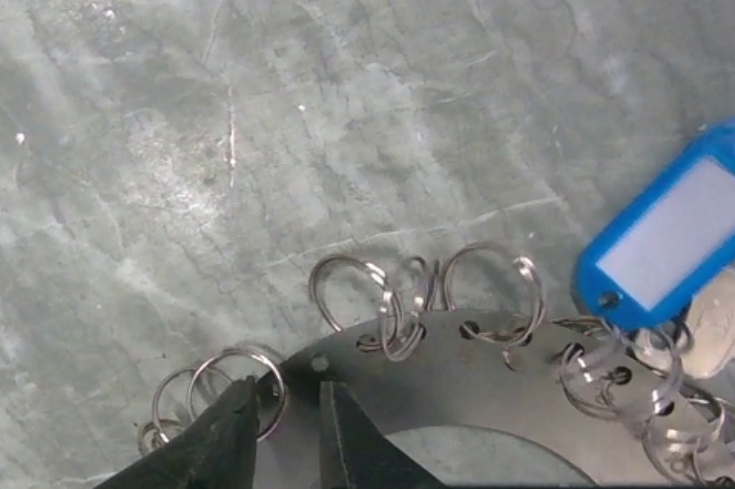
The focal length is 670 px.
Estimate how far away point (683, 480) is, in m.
0.15
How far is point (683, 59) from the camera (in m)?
0.13
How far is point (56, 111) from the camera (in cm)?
15.3
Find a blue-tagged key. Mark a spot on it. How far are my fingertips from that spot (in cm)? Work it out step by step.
Where the fingertips would meet: pixel (288, 396), depth ≈ 14.9 cm
Blue-tagged key: pixel (688, 224), depth ≈ 12.8 cm
Forward = object depth - fingertip depth = 12.8 - 14.9 = -2.1 cm
Right of the fingertips ≈ 7.8 cm
Down from the fingertips ≈ -3.6 cm
Distance = √(forward² + right² + down²) = √((-2.1)² + 7.8² + (-3.6)²) = 8.8 cm
